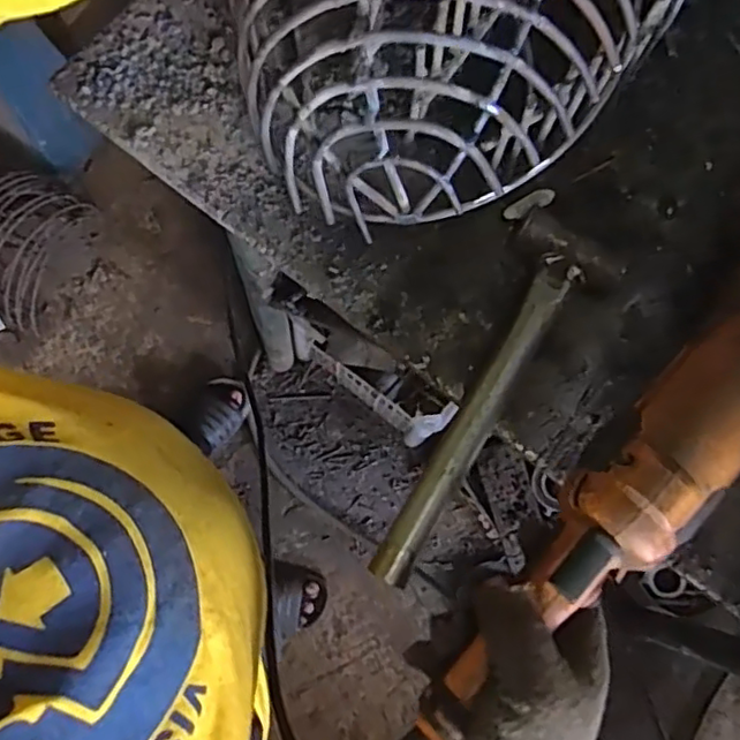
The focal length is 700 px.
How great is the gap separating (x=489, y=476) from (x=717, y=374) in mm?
774

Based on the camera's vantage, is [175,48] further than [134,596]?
Yes

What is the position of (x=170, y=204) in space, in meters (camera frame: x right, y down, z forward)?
(-0.391, -0.324, 1.372)

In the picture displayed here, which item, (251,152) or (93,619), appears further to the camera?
(251,152)

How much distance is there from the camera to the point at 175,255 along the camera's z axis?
53.55 inches

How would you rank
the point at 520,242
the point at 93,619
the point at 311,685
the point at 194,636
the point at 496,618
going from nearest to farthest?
1. the point at 93,619
2. the point at 194,636
3. the point at 496,618
4. the point at 520,242
5. the point at 311,685

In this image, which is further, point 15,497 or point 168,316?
point 168,316

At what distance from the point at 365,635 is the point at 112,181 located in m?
0.997

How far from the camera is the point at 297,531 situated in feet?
4.150

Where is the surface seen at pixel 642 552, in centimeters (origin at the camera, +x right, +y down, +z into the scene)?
(13.4, 9.0, 34.6)

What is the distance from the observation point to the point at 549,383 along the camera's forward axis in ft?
1.422

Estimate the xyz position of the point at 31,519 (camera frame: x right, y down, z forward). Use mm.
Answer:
(-127, 56, 264)

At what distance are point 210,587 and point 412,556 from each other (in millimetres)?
121

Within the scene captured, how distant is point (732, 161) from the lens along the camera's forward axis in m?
0.487

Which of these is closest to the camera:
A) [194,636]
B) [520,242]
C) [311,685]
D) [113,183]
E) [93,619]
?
[93,619]

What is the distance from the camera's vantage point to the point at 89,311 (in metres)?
1.325

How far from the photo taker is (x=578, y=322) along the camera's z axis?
44.6 cm

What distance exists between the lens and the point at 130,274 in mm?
1353

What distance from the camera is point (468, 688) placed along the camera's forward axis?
339 millimetres

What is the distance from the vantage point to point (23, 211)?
1.252 meters

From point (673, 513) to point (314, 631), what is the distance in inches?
40.05

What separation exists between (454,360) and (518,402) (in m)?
0.047

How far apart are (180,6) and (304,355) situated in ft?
2.866
